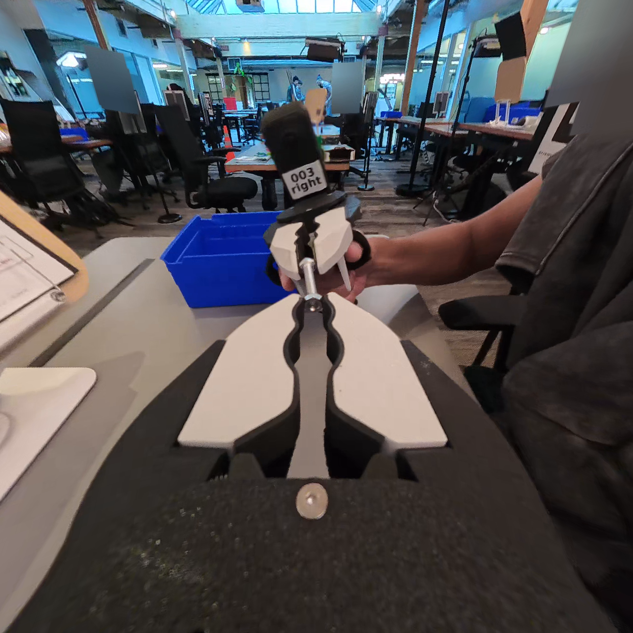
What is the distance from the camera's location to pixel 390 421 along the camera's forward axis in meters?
0.067

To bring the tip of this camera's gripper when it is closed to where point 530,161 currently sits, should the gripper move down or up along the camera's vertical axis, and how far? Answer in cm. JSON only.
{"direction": "up", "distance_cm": 38.4}

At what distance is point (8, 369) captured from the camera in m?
0.363

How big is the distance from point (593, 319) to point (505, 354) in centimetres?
31.9

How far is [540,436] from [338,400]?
1.065 feet

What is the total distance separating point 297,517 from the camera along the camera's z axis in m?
0.047

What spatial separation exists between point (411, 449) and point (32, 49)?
28.677 ft

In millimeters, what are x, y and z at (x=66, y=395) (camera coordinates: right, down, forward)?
(-312, 98, 331)

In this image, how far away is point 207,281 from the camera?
17.08 inches

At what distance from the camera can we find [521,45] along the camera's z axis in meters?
1.663

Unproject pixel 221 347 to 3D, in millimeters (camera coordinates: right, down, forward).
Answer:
(-33, 11, 91)

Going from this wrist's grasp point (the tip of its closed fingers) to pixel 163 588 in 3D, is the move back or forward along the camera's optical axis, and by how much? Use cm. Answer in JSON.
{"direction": "back", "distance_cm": 10.4}

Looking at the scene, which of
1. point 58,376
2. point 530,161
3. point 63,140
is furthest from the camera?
point 63,140

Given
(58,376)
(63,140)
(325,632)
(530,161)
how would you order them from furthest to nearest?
1. (63,140)
2. (530,161)
3. (58,376)
4. (325,632)

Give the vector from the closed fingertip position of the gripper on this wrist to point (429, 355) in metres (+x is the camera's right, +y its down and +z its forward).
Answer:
(0.163, 0.065, 0.237)

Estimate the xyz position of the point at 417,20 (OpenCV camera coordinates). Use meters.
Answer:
(1.893, -5.538, 4.976)

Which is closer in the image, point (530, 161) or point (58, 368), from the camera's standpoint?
point (58, 368)

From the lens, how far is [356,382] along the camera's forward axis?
3.07 inches

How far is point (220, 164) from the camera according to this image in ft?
7.948

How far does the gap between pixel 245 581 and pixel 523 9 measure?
4.766 meters

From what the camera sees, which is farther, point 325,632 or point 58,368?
point 58,368

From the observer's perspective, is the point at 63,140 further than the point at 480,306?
Yes

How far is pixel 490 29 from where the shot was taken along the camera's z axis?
441.9cm

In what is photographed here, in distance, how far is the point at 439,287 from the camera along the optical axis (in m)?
1.847

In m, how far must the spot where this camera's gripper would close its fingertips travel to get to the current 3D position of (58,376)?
0.412

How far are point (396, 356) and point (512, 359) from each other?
0.399 metres

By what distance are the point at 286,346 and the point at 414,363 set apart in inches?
1.67
